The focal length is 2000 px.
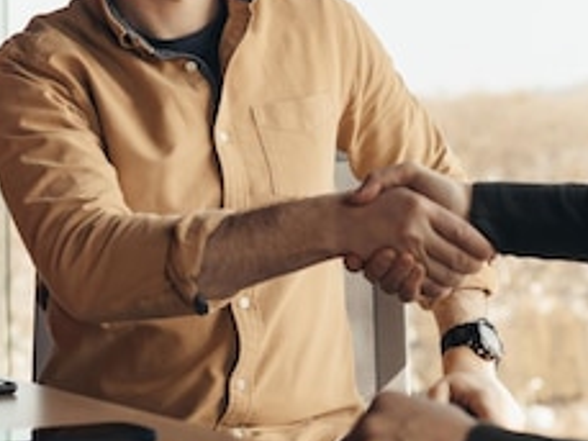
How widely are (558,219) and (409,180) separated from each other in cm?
20

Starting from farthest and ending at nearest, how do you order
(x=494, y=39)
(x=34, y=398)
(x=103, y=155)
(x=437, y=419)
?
(x=494, y=39)
(x=103, y=155)
(x=34, y=398)
(x=437, y=419)

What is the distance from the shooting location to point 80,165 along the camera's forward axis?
8.38 feet

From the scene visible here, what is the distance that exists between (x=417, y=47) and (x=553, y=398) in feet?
2.41

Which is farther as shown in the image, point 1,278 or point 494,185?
point 1,278

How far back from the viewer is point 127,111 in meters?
2.68

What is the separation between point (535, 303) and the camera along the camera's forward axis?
3.77m

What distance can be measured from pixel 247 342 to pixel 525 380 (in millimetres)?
1305

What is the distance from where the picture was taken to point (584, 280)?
3.66m

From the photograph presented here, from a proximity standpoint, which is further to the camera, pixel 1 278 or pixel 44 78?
pixel 1 278

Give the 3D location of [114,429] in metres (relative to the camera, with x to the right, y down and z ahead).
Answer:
(-0.16, 0.18, 1.75)

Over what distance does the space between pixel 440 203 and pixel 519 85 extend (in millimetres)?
1392

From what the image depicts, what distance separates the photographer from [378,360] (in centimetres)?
276

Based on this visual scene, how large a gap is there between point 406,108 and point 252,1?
0.29m

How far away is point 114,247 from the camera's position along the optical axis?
237 cm

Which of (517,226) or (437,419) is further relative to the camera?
(517,226)

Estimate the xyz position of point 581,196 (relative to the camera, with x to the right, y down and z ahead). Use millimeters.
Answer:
(325, -28, 2260)

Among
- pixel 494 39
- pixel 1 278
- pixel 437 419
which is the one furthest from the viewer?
pixel 1 278

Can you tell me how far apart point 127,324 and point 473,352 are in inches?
17.6

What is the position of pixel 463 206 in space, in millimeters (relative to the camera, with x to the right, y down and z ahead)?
(199, -17, 2356)

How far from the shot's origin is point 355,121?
2.85m

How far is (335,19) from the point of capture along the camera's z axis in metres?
2.85

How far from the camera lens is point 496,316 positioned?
3.84 metres
